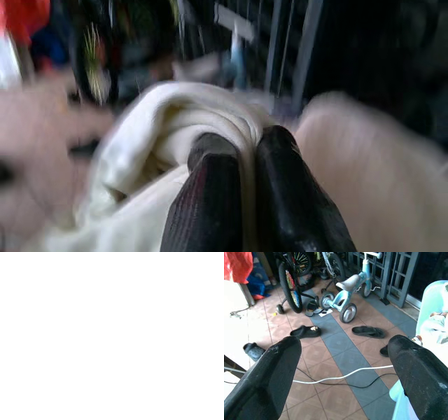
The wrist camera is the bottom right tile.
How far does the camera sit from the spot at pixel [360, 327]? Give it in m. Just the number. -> 1.15
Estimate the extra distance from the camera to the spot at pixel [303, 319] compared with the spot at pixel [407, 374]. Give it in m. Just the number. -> 1.26
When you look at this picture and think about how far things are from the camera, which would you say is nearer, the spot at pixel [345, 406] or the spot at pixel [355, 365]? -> spot at pixel [345, 406]
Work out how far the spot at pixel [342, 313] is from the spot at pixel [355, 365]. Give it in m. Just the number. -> 0.42
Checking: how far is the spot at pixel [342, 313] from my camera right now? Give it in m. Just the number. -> 1.13
